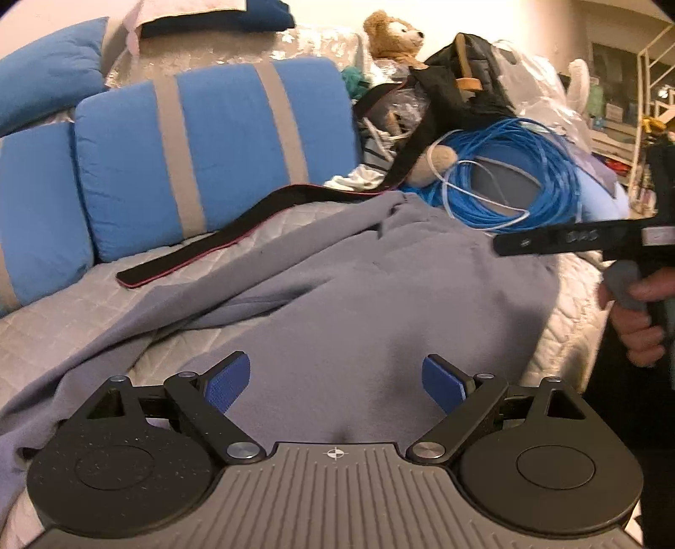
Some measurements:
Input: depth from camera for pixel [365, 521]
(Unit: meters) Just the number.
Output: 0.039
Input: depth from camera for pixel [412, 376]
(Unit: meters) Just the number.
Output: 0.240
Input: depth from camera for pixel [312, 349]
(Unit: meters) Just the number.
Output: 0.253
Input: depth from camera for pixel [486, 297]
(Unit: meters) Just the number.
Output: 0.326
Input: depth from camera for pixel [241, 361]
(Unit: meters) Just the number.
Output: 0.128
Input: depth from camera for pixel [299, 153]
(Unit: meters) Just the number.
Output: 0.579
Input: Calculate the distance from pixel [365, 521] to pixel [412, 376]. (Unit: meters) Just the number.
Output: 0.212
